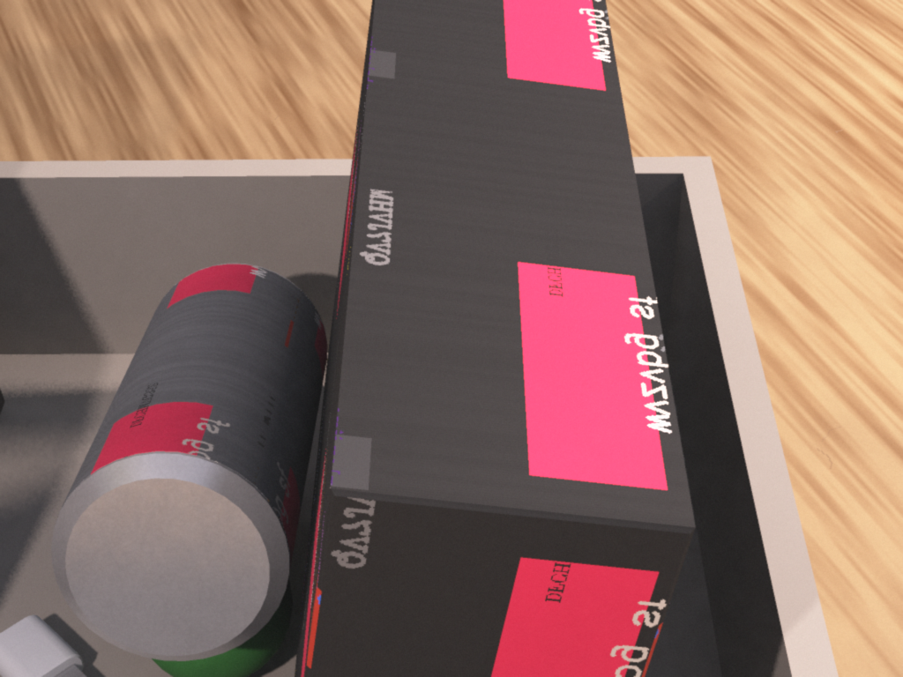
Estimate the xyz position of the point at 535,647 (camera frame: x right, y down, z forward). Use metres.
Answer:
(0.014, 0.053, 0.269)

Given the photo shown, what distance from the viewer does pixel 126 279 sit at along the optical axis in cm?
52.2

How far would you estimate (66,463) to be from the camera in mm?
497

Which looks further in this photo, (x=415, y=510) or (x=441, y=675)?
(x=441, y=675)

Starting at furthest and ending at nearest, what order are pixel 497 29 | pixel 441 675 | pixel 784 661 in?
1. pixel 497 29
2. pixel 784 661
3. pixel 441 675

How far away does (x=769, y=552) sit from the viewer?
0.36m

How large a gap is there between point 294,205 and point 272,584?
185 millimetres

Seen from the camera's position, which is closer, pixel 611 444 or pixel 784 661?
pixel 611 444

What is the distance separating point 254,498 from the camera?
34.1cm

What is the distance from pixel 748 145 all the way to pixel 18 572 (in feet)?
1.15

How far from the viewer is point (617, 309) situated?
296 mm

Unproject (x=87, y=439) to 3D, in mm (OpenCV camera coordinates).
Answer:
(-118, 33, 506)

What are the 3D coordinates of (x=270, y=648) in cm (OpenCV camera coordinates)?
(-4.8, 8.2, 41.2)

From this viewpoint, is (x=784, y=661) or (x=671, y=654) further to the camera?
(x=671, y=654)

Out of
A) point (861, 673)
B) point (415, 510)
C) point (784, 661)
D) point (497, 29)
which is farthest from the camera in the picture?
point (861, 673)

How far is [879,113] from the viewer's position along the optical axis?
672 millimetres

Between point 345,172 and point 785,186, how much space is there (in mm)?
212

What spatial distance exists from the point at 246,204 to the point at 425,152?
183mm

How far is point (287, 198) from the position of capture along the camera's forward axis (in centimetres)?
50.2

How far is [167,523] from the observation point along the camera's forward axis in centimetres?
34.0

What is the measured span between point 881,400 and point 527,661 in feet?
0.94

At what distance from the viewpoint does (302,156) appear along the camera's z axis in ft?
2.13
